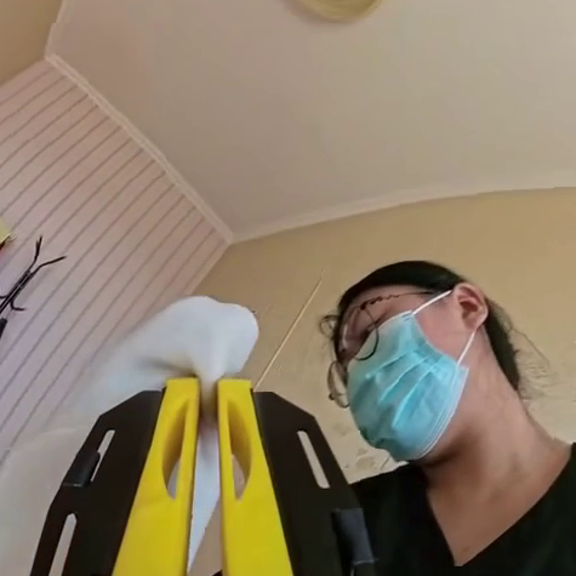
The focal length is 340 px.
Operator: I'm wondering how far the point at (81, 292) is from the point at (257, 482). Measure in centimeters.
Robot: About 226.4 cm
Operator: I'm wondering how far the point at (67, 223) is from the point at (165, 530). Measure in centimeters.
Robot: About 240.0 cm
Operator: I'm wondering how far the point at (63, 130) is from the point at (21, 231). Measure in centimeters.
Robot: About 84.3 cm
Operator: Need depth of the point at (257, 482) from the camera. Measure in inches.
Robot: About 2.9 in
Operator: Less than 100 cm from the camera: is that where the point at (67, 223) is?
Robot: Nope
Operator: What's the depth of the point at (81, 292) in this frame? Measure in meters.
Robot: About 1.935 m
